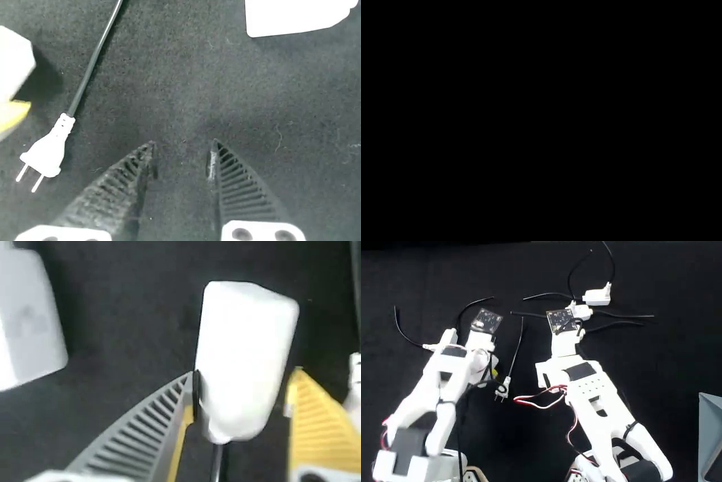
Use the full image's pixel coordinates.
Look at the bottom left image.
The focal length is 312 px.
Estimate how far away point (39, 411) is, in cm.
13.7
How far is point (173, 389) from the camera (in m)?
0.114
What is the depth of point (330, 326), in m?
0.121
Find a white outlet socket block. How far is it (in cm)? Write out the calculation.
Pixel: (244, 359)
Edges: (193, 388), (276, 398)
Size in the image = √((276 - 193)² + (398 - 388)²) = 84 px
True size ≈ 3.1 cm
Depth = focal length · true size / size in the image = 312 · 3.1 / 84 = 11.5 cm
